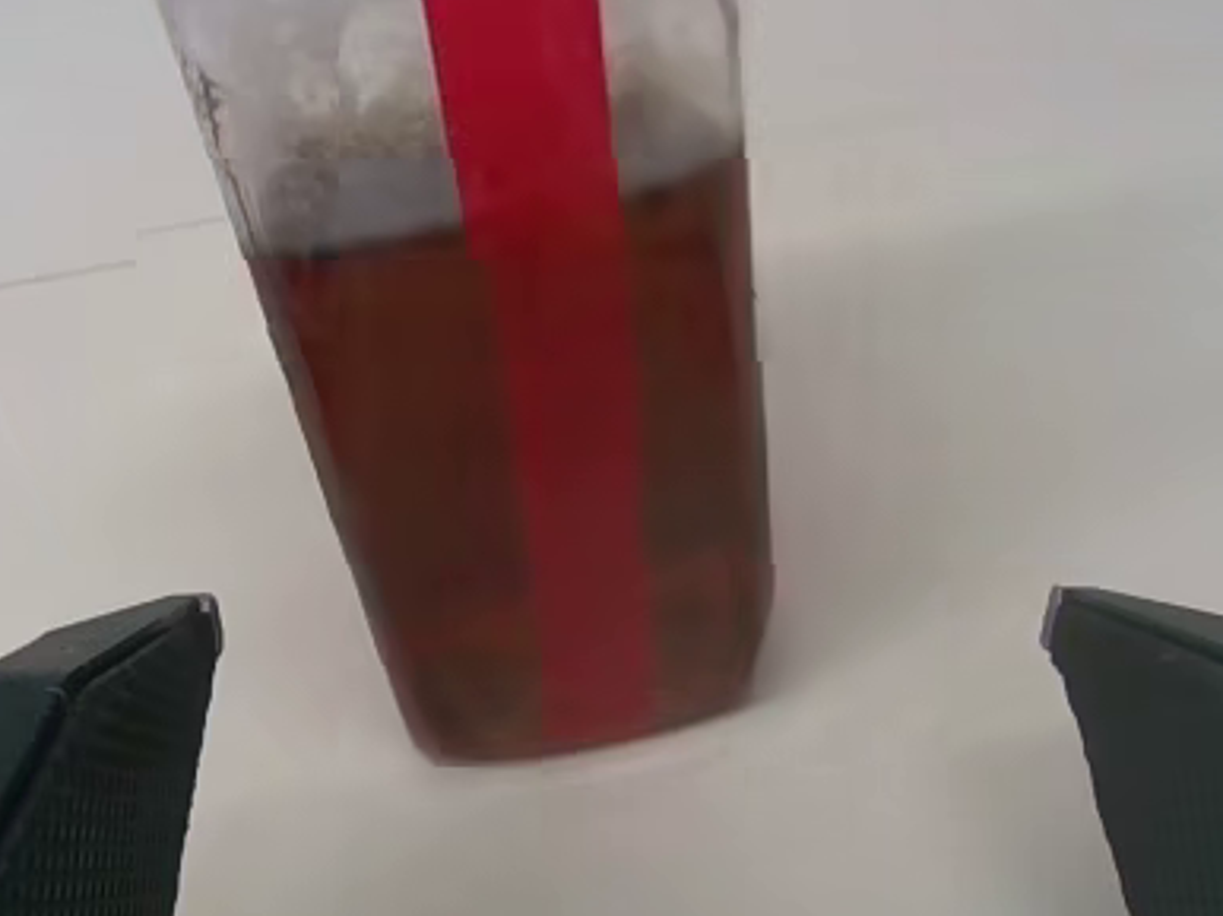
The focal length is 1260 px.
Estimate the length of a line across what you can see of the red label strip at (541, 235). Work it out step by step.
Physical size ≈ 1.3 cm
Opposite edges: (470, 248), (623, 221)
Size in pixels = sqrt((623 - 470)^2 + (248 - 221)^2) = 155 px
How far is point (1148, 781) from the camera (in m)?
0.086
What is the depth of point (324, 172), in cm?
10.6
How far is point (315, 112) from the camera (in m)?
0.103
